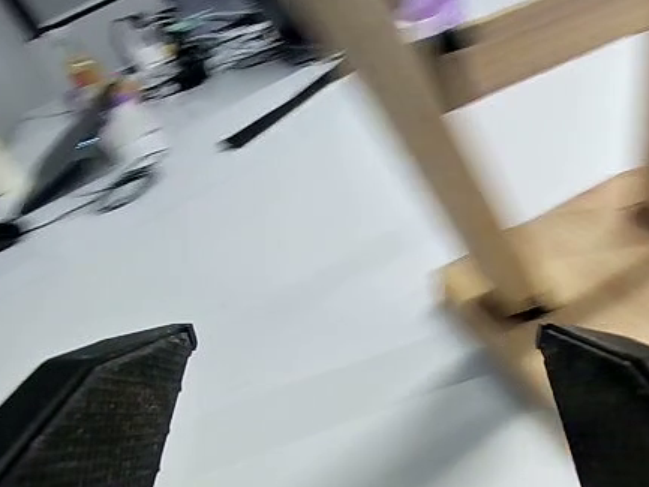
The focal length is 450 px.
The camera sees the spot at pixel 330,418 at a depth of 23.5 cm.
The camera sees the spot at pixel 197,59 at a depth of 117.6 cm.
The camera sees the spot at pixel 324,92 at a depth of 69.9 cm.
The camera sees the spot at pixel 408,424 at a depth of 21.4 cm.
